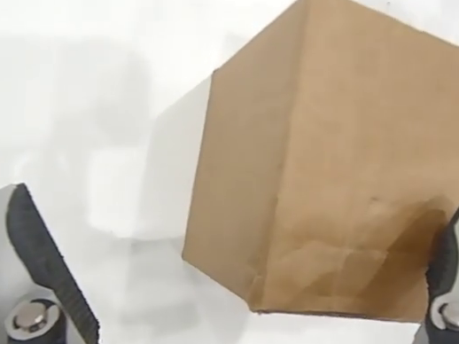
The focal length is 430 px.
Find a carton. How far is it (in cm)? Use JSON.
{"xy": [368, 167], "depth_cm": 10.9}
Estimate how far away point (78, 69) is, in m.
0.155
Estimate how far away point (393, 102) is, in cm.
11.1
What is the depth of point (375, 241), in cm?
11.2
